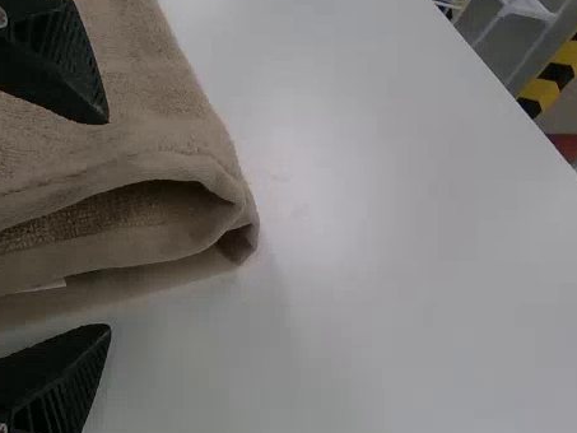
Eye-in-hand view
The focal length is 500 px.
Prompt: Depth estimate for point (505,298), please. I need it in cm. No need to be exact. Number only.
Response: 29

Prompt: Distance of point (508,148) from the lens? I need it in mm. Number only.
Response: 406

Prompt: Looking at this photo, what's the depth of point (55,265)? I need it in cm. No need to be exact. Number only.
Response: 19

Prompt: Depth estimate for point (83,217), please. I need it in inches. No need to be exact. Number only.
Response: 8

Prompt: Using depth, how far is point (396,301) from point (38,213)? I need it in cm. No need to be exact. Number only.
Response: 17

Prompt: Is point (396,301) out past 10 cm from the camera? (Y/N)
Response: Y

